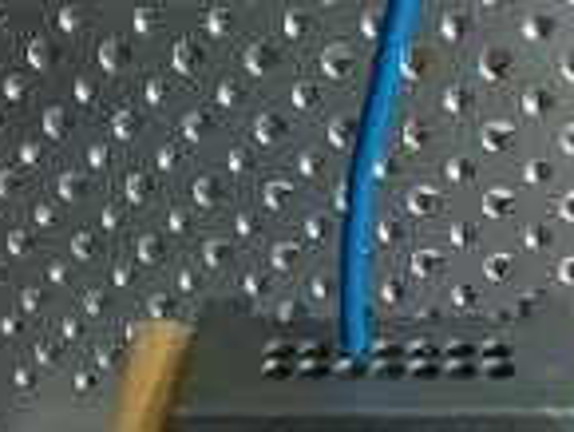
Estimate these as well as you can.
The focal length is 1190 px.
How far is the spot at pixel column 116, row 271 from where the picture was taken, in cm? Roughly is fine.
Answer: about 35 cm
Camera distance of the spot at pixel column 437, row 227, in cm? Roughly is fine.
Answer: about 32 cm
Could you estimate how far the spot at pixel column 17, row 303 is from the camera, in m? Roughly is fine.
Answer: about 0.36 m
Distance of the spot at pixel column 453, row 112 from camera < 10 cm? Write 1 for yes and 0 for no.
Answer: 0
